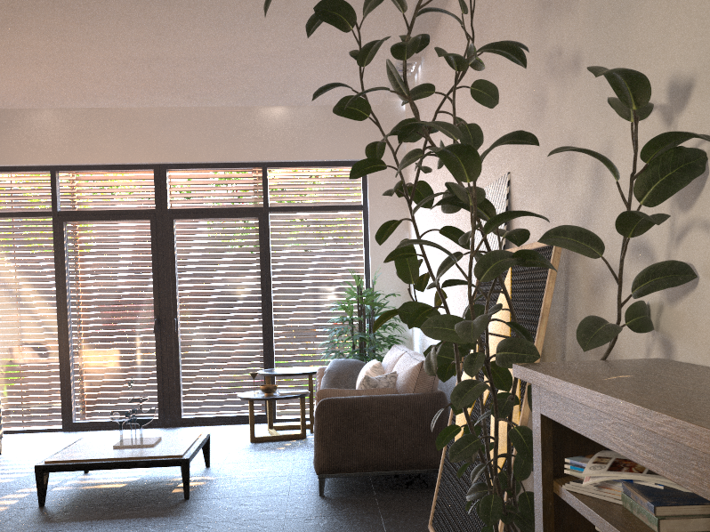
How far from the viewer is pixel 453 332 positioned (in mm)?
2449

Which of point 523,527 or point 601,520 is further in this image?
point 523,527

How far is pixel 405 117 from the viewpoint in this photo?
29.2 ft

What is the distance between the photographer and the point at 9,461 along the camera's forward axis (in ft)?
23.3

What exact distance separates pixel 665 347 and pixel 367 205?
6745mm

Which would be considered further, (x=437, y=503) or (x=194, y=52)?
(x=194, y=52)

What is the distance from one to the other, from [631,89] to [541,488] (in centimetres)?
112

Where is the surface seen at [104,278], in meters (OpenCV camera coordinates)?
(-2.77, 0.15, 8.86)

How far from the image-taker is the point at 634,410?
1.40m

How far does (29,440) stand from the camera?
26.8ft

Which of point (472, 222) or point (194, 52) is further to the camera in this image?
point (194, 52)

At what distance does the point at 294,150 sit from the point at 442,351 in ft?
19.6

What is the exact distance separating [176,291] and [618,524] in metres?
7.54

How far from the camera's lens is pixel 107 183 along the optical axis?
890cm

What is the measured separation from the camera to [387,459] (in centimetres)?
539

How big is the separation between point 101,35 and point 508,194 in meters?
3.65

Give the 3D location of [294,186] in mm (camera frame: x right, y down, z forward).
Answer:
(-682, -889, 8992)

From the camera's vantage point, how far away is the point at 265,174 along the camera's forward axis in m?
8.91

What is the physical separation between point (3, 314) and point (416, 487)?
5.49 meters

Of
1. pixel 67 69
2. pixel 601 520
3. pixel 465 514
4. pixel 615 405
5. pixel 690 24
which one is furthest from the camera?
pixel 67 69

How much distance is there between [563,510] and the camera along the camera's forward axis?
2.22 meters

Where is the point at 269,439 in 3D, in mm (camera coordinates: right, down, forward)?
(-841, 1692, 7637)

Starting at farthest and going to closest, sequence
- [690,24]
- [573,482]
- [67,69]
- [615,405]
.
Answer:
[67,69] → [690,24] → [573,482] → [615,405]
